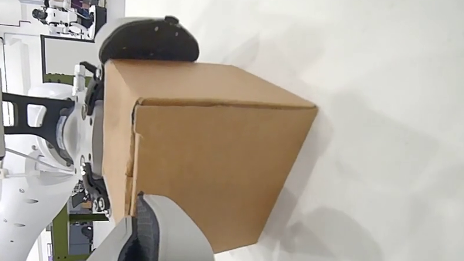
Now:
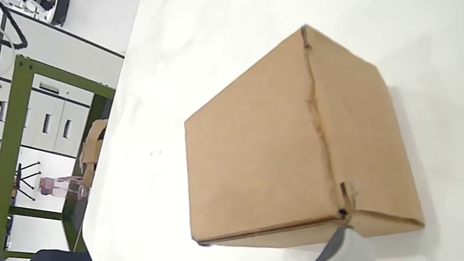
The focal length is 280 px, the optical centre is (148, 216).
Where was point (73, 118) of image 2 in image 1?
hidden
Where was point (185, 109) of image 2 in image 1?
hidden
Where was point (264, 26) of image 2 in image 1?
out of view
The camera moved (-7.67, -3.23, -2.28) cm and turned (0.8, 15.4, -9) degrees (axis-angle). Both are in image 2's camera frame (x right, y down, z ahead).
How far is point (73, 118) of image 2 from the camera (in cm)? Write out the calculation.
In image 1: hidden, so can't triangulate
Depth by eye ~ 174.0 cm
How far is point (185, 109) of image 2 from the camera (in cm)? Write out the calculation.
In image 1: hidden, so can't triangulate
Depth by eye ~ 31.7 cm
